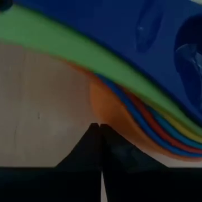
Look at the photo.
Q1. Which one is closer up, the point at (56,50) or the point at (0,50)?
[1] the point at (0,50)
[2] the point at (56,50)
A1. [2]

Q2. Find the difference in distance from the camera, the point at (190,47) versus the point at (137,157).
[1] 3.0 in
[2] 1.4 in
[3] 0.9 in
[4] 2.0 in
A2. [3]

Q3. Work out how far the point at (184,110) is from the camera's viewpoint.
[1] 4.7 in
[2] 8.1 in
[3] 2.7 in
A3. [3]

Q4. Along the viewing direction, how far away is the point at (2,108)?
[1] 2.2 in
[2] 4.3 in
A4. [2]

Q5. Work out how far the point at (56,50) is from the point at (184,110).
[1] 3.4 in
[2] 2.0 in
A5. [2]

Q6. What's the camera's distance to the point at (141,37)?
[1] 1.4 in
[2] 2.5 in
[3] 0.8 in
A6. [2]

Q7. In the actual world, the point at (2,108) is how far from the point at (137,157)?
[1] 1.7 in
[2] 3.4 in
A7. [2]

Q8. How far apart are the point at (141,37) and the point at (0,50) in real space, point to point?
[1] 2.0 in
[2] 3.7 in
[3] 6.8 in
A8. [2]

